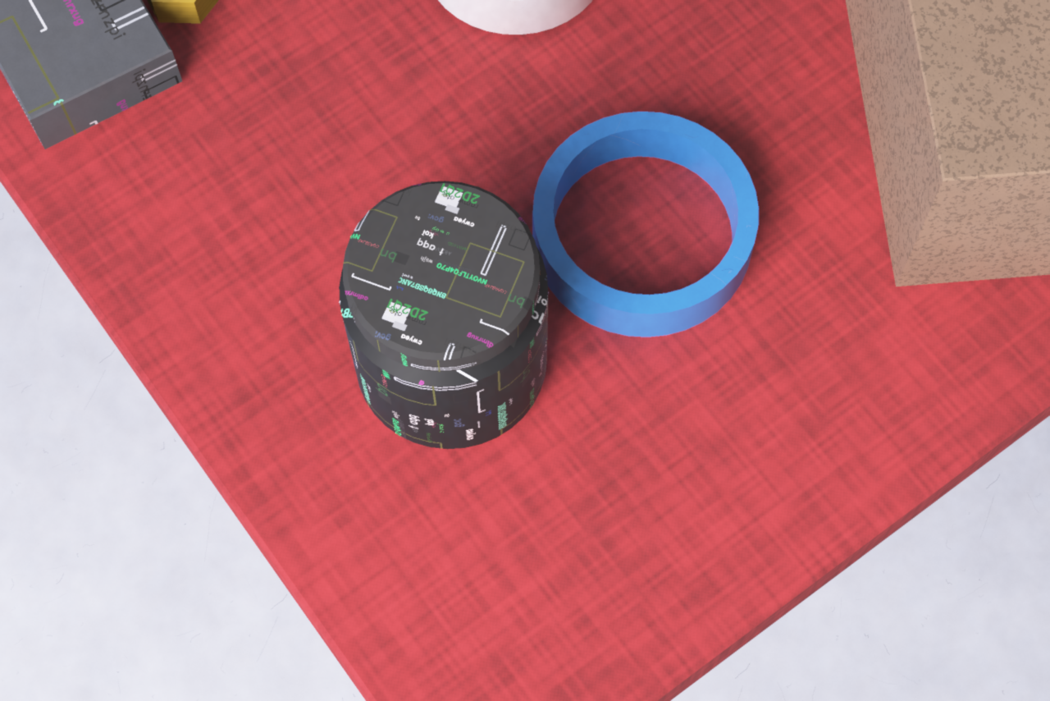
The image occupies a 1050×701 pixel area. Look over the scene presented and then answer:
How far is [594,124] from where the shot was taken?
770 millimetres

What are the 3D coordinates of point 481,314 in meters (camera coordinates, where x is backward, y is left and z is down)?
(-0.659, 0.015, -0.013)

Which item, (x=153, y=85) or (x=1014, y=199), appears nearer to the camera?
(x=1014, y=199)

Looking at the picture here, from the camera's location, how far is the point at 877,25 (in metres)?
0.762

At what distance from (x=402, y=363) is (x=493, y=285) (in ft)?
0.143

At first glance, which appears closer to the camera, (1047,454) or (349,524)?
(349,524)

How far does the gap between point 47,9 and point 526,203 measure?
0.222m

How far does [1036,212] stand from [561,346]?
19.6 centimetres

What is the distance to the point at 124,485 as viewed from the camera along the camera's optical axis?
1641 millimetres

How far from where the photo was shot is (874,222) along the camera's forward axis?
77.9 cm

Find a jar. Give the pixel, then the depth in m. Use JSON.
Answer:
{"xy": [445, 313], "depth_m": 0.659}

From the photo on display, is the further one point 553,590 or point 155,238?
point 155,238

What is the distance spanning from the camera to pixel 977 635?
1.586m

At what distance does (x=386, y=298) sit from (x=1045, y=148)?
0.251 m

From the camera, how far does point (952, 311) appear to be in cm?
76.3

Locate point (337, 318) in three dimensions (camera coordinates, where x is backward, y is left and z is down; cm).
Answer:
(-76.3, 7.8, -1.3)

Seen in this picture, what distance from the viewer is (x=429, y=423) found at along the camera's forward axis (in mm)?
709

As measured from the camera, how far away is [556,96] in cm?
80.2
